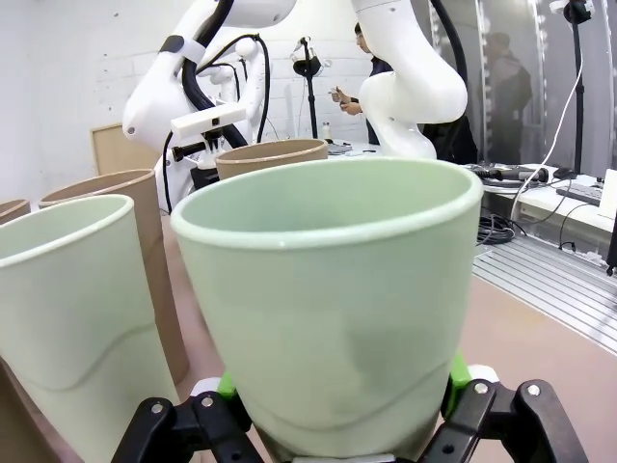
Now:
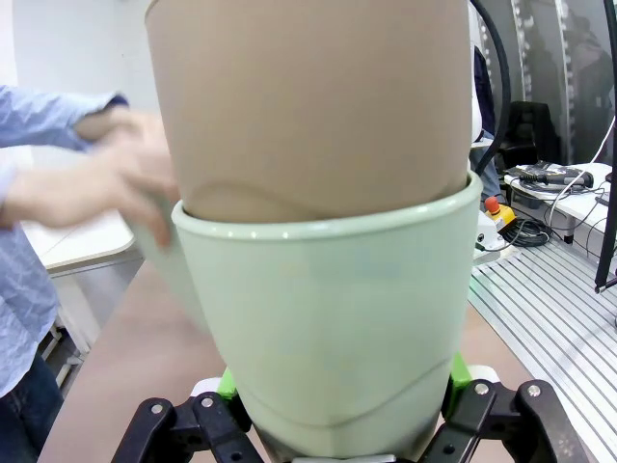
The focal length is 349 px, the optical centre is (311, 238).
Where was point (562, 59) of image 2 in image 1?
[481, 73]
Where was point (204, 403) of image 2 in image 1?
on the gripper
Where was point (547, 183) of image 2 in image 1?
[501, 179]
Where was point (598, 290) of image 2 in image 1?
[609, 273]
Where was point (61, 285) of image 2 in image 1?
out of view
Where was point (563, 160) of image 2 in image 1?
hidden
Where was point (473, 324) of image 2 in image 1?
[532, 320]
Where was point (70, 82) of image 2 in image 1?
out of view
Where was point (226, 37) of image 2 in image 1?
out of view
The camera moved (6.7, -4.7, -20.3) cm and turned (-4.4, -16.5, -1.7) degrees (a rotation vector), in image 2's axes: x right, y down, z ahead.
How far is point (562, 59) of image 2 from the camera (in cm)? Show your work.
In image 1: (481, 73)
Lens distortion: too large to triangulate
Depth by eye ~ 232.5 cm
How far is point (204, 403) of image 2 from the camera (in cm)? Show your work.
In image 1: it moves with the camera, so can't triangulate
Depth by eye ~ 9.3 cm
